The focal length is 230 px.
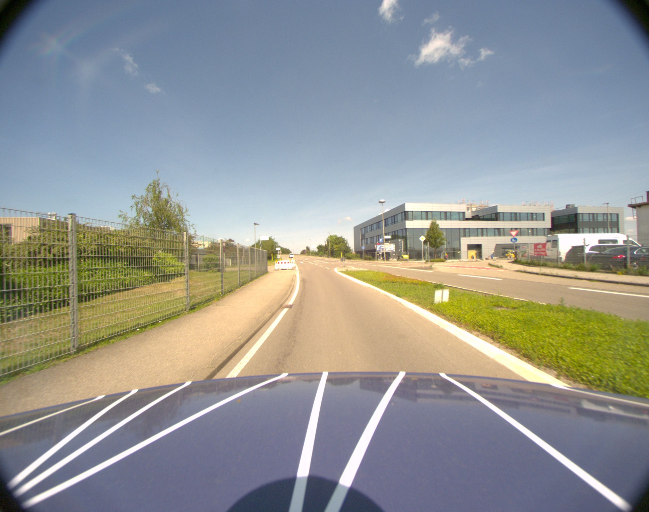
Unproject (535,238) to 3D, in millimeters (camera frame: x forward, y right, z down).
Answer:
(64049, 59087, -5688)

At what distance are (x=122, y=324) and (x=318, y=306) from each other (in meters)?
5.07

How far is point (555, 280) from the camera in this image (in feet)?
38.5

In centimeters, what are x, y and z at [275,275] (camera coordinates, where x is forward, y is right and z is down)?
(1939, -431, 142)

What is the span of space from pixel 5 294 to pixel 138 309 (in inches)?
89.6

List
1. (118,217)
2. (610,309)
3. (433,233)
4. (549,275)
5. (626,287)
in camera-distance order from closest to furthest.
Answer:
(610,309)
(626,287)
(549,275)
(118,217)
(433,233)

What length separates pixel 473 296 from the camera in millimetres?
8154

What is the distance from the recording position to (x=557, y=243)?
16039 millimetres

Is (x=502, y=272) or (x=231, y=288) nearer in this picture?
(x=231, y=288)

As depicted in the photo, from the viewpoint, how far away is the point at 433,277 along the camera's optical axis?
1527 cm

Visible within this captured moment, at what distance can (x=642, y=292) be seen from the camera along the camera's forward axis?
823 cm

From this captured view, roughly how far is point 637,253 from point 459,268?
1062 cm

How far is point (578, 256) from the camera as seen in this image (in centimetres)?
1407

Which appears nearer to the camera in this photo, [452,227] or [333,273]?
[333,273]

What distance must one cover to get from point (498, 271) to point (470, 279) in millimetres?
6827

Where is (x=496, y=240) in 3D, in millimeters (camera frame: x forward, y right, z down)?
(61758, 46130, -4760)

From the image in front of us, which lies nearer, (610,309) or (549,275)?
(610,309)

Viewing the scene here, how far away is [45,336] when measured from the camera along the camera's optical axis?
440 cm

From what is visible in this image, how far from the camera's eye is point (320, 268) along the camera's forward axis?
28242 mm

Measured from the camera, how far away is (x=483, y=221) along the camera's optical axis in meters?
61.2

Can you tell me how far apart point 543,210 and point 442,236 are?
52.9 meters

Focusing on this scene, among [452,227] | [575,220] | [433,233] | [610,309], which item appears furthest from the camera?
[575,220]

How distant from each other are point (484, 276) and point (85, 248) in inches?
772
